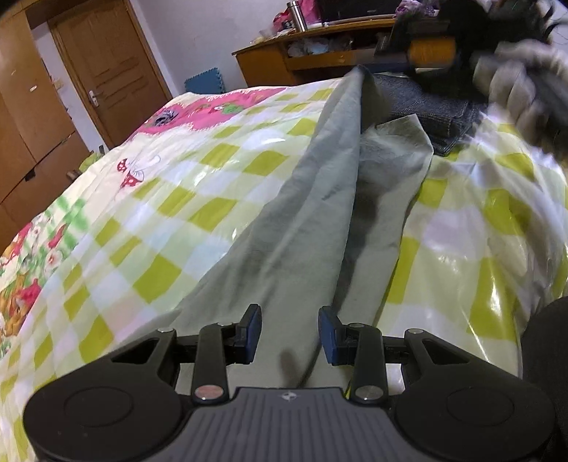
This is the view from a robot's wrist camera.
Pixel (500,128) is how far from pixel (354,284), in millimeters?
350 millimeters
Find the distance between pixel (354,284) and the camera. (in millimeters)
196 millimeters
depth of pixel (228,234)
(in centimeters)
29.3 centimeters
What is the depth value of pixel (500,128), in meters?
0.291 meters
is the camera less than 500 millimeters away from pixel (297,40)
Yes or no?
No
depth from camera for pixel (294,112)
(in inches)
20.7 inches
